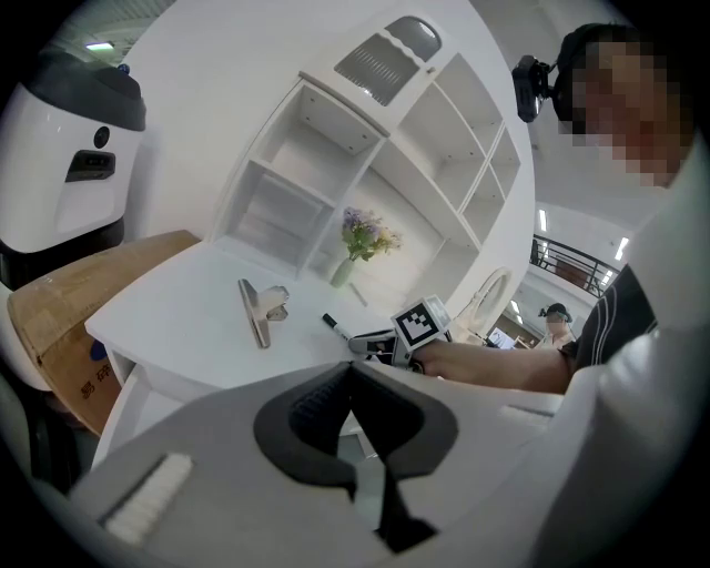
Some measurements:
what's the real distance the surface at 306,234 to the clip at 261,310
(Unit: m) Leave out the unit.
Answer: 0.484
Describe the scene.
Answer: A white desk with built-in shelves stands against a white wall, holding a vase of flowers, a metal clip and a marker. A person wearing head-mounted gear reaches over the desk with a device bearing a black-and-white square marker. A cardboard box and a white and black machine are on the left.
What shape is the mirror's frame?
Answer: Round or oval
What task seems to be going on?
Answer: Someone seems to be handling or tidying small items on a white desk using hand-held grippers.
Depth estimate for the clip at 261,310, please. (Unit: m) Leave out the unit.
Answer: 0.268
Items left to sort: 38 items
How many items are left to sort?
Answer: There are 38 items left to sort.
